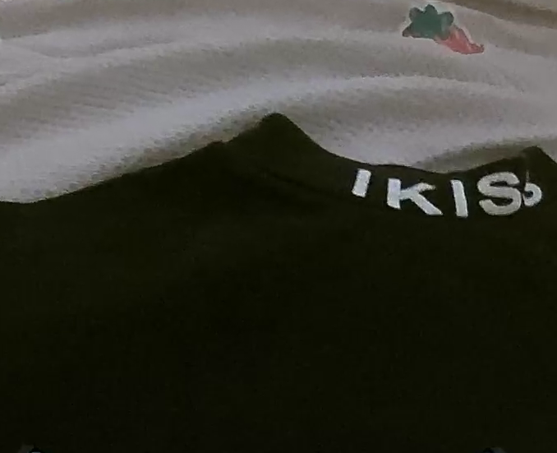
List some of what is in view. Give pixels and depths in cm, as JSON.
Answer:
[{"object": "small black sweater", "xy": [241, 367], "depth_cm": 14.0}, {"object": "beige printed blanket", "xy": [135, 64], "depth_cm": 25.0}]

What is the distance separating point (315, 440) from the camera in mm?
126

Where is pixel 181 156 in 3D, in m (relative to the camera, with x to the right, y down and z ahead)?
(-0.040, -0.030, 0.208)

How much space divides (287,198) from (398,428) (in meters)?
0.095

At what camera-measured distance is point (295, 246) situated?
0.578ft

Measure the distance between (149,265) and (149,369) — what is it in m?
0.040

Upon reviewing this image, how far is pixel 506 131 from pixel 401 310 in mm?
139

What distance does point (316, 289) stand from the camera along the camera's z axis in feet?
0.535

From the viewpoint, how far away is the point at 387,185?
202mm

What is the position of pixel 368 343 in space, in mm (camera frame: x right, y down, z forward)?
(27, 35, 149)

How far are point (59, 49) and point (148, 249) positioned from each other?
183 mm

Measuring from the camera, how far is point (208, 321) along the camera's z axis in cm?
15.1

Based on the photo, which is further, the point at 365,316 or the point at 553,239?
the point at 553,239

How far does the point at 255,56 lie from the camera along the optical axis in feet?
0.865

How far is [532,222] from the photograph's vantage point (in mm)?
197

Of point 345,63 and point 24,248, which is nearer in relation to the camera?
point 24,248

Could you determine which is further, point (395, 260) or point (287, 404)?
point (395, 260)

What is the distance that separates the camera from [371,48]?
27.9 cm
